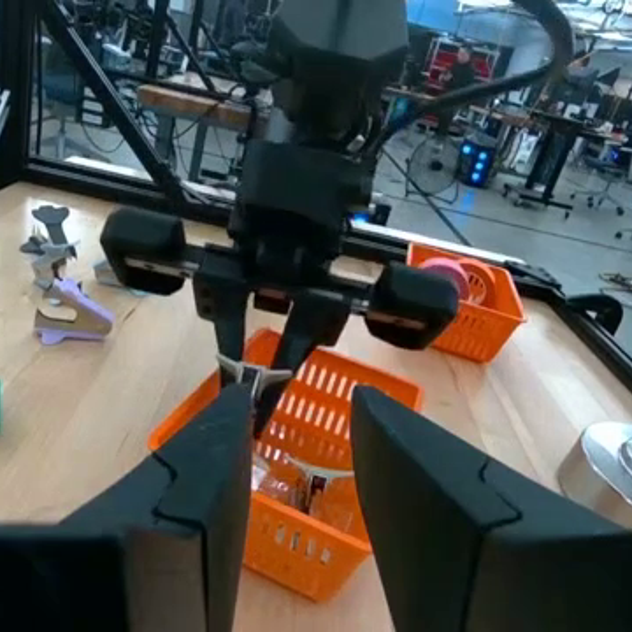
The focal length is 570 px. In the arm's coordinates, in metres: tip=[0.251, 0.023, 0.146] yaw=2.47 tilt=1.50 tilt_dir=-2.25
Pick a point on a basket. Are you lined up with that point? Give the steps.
Basket: at (304, 553)
Where the gripper would land, going straight down: below the picture
Gap right in the picture ≈ 0.037 m
Gap up in the picture ≈ 0.091 m
Picture right, in the arm's axes = (cos(yaw), sin(yaw)) = (cos(2.47), sin(2.47)) = (-0.783, 0.622)
Picture up, in the arm's axes = (-sin(yaw), cos(yaw)) = (-0.622, -0.783)
Move = gap right × picture right + gap up × picture up = 0.037 × (-0.783, 0.622) + 0.091 × (-0.622, -0.783) = (-0.086, -0.048) m
Goal = tip + move = (0.251, 0.023) + (-0.086, -0.048) = (0.165, -0.025) m
Distance to move = √((-0.086)² + (-0.048)²) = 0.098 m
Lined up (within 0.02 m)? 0.098 ≥ 0.02, so no
